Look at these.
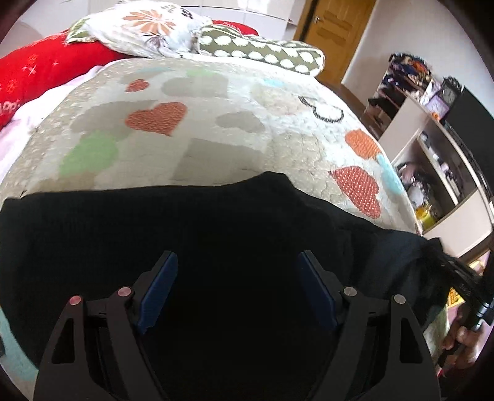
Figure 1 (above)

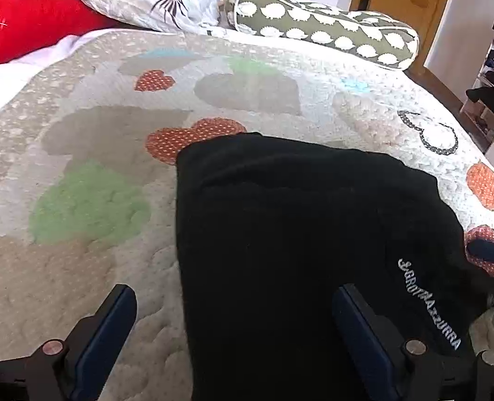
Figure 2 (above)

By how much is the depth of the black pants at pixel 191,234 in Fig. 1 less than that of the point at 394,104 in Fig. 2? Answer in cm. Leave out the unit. 25.7
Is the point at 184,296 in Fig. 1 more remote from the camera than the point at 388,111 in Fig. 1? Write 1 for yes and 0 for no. 0
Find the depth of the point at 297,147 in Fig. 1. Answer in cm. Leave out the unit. 24.1
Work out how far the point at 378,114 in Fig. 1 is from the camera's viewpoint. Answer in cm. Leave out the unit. 154.8
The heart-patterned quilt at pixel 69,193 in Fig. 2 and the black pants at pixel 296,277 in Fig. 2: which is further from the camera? heart-patterned quilt
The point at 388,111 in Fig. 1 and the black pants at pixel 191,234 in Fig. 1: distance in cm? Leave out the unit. 216.8
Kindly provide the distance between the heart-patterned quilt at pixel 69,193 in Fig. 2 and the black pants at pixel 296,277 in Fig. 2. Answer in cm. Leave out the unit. 17.8
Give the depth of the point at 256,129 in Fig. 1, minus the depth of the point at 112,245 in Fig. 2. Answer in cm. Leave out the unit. 7.9
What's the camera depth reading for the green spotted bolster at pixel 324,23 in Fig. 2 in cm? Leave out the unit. 47.9
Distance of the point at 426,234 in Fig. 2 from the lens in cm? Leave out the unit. 15.9
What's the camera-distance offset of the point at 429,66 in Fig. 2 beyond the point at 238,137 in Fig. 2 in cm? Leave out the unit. 219.8
